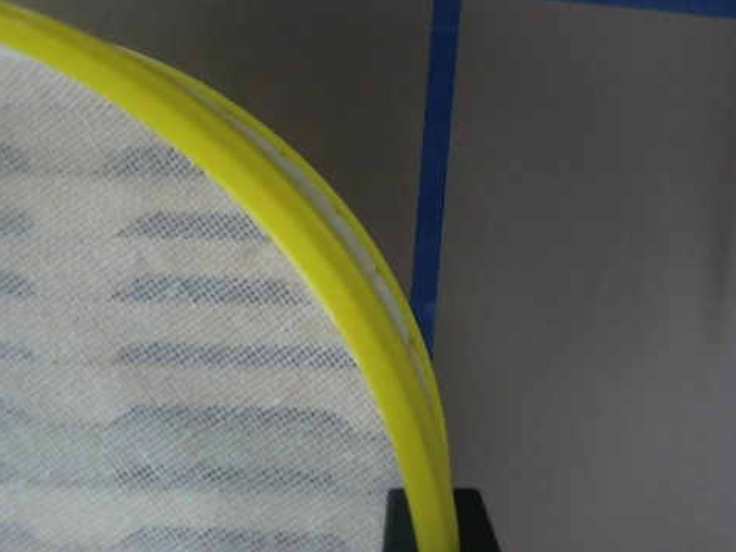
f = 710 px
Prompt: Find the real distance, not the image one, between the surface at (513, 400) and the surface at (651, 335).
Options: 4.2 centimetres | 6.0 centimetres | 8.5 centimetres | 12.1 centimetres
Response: 6.0 centimetres

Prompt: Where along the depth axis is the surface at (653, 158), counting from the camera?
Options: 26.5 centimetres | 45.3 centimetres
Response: 26.5 centimetres

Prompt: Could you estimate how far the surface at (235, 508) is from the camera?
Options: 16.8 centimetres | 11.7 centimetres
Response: 16.8 centimetres

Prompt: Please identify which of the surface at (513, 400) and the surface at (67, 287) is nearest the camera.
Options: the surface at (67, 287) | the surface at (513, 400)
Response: the surface at (67, 287)

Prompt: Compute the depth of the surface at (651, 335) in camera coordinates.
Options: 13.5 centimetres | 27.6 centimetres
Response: 27.6 centimetres

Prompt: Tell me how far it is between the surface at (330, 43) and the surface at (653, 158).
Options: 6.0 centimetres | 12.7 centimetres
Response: 12.7 centimetres

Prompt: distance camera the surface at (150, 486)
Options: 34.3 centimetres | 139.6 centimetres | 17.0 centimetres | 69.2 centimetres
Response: 17.0 centimetres

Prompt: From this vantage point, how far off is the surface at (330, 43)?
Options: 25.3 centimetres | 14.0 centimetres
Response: 25.3 centimetres

